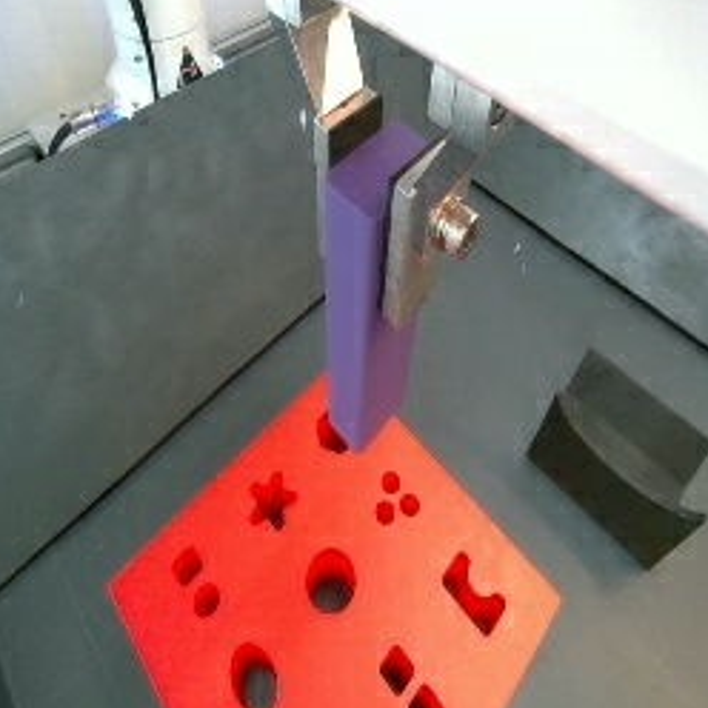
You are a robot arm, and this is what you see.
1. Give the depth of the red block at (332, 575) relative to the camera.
roughly 34.9cm
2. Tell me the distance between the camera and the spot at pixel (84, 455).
roughly 38.0cm
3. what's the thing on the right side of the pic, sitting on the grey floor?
It's a dark block with a curved scoop cut out of its top.
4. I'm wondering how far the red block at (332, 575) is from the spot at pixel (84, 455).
roughly 22.9cm
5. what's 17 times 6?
102
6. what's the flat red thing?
It's a board with variously shaped holes cut through it.
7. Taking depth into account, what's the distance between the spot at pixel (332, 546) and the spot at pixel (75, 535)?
roughly 22.9cm
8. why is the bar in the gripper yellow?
It's not yellow, it's purple.
